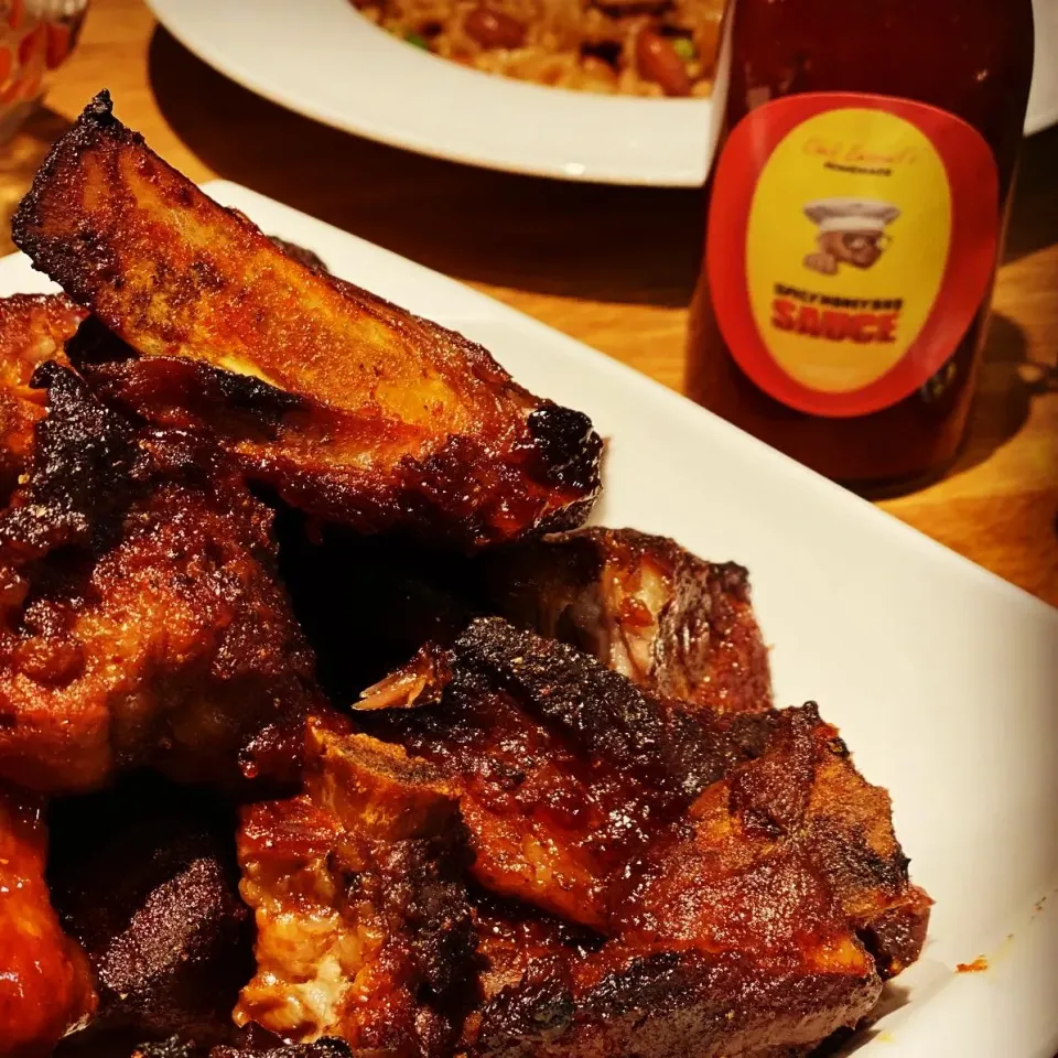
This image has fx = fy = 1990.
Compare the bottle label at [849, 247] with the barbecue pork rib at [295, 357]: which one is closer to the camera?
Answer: the barbecue pork rib
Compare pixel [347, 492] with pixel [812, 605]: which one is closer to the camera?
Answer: pixel [347, 492]
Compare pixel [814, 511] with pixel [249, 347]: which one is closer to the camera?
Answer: pixel [249, 347]
